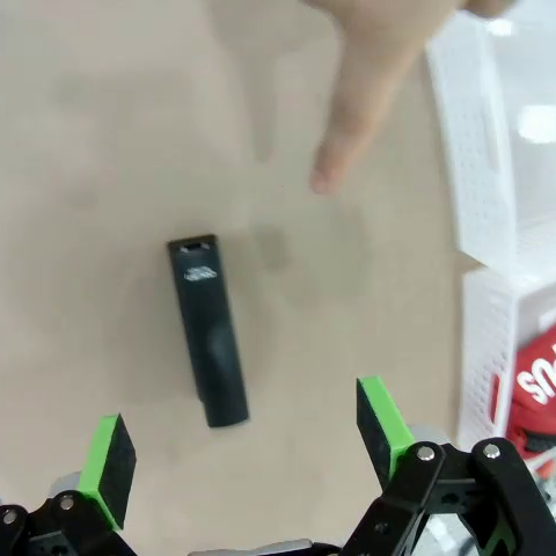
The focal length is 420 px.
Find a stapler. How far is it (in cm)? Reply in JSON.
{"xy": [207, 345], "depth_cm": 24.4}
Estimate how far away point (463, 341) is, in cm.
33.7
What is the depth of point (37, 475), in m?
0.306
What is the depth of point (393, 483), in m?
0.087
